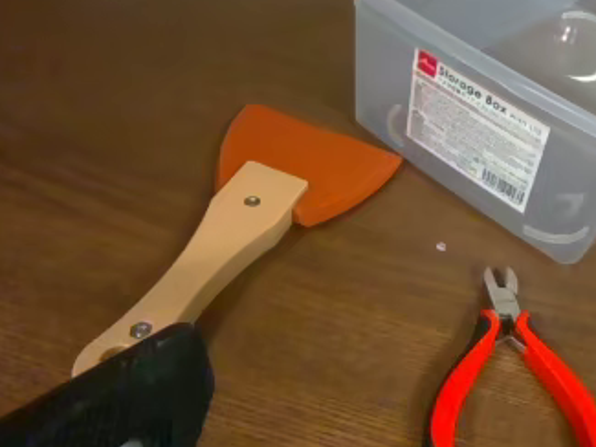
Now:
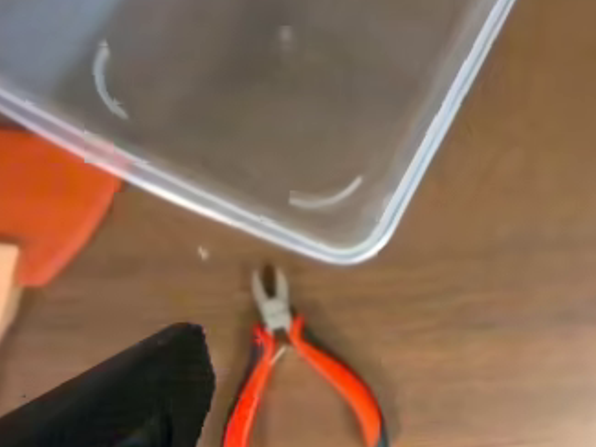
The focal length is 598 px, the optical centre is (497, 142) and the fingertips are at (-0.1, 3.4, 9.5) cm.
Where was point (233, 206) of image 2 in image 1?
[547, 89]
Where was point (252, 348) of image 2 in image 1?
[474, 329]
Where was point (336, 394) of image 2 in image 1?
[557, 402]
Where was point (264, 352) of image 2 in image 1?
[491, 330]
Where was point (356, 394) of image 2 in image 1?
[583, 402]
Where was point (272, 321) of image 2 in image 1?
[500, 307]
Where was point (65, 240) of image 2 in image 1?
[342, 191]
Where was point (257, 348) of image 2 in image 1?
[482, 327]
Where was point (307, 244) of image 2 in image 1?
out of view
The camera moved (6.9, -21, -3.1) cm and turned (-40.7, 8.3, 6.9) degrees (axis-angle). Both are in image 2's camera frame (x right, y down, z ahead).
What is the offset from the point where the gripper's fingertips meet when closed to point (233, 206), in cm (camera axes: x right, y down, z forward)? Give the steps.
Same point in image 1: (547, 89)
Lens distortion: small
With the camera's turn undone = (547, 89) rotated by (40.7, -8.3, -6.9) degrees = (415, -474)
Shift in y = -474 - 206 = -680 px
Pixels from centre = -474 - 142 = -616 px
Depth = (focal length * move down - pixels from centre * move ahead) / shift = (598 * (-21) - (-616) * (-3.1)) / (-680) = (-12558 - 1909.6) / (-680) = -14467.6 / (-680) = 21.3 cm
Right of the camera = (x - centre x) * depth / focal length = (233 - 497) * 21.3 / 598 = -9.4 cm
Down from the camera = (y - centre y) * depth / focal length = (206 - 142) * 21.3 / 598 = 2.3 cm
Offset = (right, down, depth) - fingertips = (-9.4, 2.3, 21.3) - (-0.1, 3.4, 9.5) = (-9.3, -1.1, 11.8) cm
Is that point where the fingertips would close? no
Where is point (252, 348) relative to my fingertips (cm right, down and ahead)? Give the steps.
Same point in image 1: (474, 329)
Lens distortion: small
With the camera's turn undone = (474, 329) rotated by (40.7, -8.3, -6.9) degrees = (376, -109)
Shift in y = -109 - 348 = -457 px
Pixels from centre = -109 - 142 = -251 px
Depth = (focal length * move down - pixels from centre * move ahead) / shift = (598 * (-21) - (-251) * (-3.1)) / (-457) = (-12558 - 778.1) / (-457) = -13336.1 / (-457) = 29.2 cm
Right of the camera = (x - centre x) * depth / focal length = (252 - 497) * 29.2 / 598 = -12.0 cm
Down from the camera = (y - centre y) * depth / focal length = (348 - 142) * 29.2 / 598 = 10.1 cm
Offset = (right, down, depth) - fingertips = (-12.0, 10.1, 29.2) - (-0.1, 3.4, 9.5) = (-11.9, 6.7, 19.7) cm
Is that point where the fingertips would close? no
